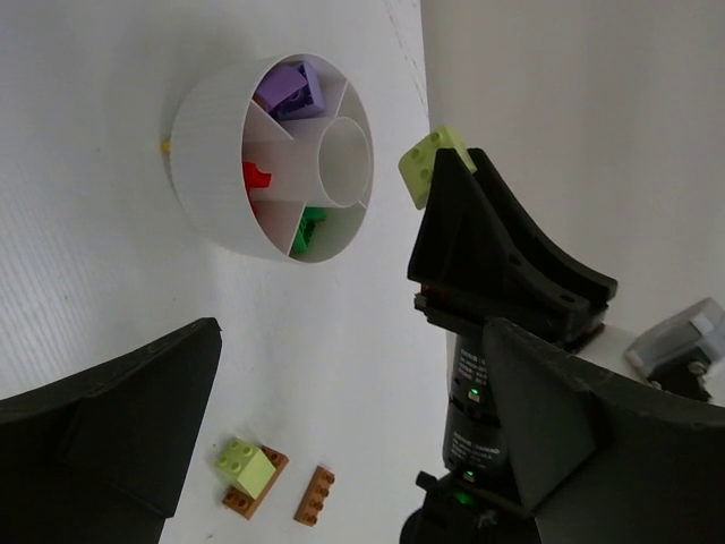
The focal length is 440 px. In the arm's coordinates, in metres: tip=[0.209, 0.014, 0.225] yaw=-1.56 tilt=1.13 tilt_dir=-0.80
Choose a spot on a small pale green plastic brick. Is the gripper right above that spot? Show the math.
Small pale green plastic brick: pixel (242, 461)
Spot straight below the gripper: (54, 265)
Error right in the picture ≈ 0.113 m
Error up in the picture ≈ -0.192 m
Picture right, in the arm's axes = (cos(yaw), sin(yaw)) = (cos(-1.56), sin(-1.56)) = (0.011, -1.000)
Picture up, in the arm's axes = (-sin(yaw), cos(yaw)) = (1.000, 0.011)
Move = error right × picture right + error up × picture up = 0.113 × (0.011, -1.000) + (-0.192) × (1.000, 0.011) = (-0.191, -0.115) m
New position = tip + move = (0.209, 0.014) + (-0.191, -0.115) = (0.018, -0.101) m
Distance to move = √((-0.191)² + (-0.115)²) = 0.223 m
Lined up (within 0.02 m)? 0.223 ≥ 0.02, so no
